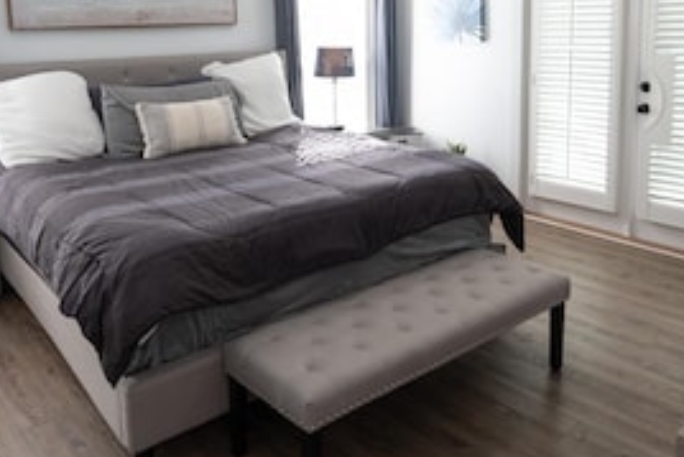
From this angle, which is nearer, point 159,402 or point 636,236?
point 159,402

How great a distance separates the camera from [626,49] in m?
4.08

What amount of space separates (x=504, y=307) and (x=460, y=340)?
0.26 meters

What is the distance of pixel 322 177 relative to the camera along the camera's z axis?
9.67 feet

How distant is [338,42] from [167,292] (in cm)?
353

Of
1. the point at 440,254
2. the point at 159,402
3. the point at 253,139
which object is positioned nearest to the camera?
the point at 159,402

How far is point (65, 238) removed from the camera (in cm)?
245

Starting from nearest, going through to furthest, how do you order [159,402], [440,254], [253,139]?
1. [159,402]
2. [440,254]
3. [253,139]

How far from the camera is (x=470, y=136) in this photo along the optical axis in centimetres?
518

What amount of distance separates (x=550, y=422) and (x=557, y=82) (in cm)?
265

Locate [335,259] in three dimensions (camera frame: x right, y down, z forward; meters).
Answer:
(-0.03, 0.09, 2.54)

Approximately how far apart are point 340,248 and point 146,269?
2.41 feet

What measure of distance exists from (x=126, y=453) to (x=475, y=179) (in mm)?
1763

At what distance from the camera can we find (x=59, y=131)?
11.1ft

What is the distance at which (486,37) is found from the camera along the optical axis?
480cm

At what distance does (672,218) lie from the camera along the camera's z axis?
164 inches

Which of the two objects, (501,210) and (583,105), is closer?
(501,210)

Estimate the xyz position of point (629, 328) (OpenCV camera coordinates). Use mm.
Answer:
(1348, 431, 3298)

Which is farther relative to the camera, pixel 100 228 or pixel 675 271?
pixel 675 271

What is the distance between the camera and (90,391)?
2.57m

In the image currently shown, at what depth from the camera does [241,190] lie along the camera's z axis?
9.23 ft

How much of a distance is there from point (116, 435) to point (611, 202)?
334 centimetres

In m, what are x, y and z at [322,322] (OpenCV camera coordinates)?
(-0.07, 0.30, 2.42)
